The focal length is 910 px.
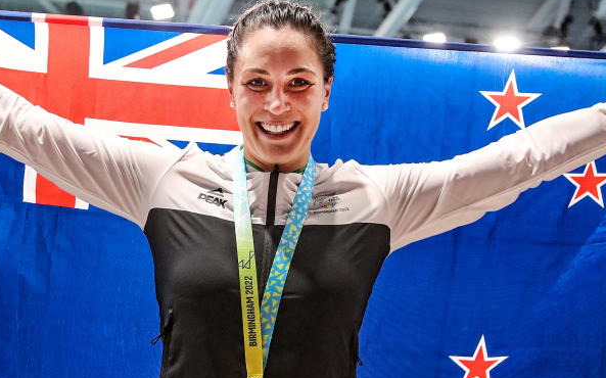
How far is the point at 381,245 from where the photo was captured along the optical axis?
1790mm

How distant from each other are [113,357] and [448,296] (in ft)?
4.02

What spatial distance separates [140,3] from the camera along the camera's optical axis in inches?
599

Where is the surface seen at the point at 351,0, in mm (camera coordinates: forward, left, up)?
(14258, -741, 2919)

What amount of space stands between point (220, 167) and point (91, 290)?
1.57 meters

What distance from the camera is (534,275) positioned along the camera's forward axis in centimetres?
331

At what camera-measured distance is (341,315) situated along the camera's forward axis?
1646mm

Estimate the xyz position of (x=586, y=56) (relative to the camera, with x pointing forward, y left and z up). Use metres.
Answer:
(3.44, -1.05, 0.49)

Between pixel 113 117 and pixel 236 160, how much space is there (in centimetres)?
164

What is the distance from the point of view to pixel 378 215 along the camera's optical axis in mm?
1800

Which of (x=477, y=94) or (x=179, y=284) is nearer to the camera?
(x=179, y=284)

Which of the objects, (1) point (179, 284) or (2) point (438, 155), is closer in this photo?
(1) point (179, 284)

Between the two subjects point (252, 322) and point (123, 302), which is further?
point (123, 302)

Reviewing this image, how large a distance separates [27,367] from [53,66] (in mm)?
1091

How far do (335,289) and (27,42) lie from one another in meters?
2.15

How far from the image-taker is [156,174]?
6.00ft

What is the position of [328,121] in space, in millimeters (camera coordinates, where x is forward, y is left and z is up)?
(3437, -95, 255)

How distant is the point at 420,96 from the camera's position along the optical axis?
11.3 ft

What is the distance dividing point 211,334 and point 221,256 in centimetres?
14

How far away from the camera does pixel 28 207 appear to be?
128 inches

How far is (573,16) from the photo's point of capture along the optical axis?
54.3 ft
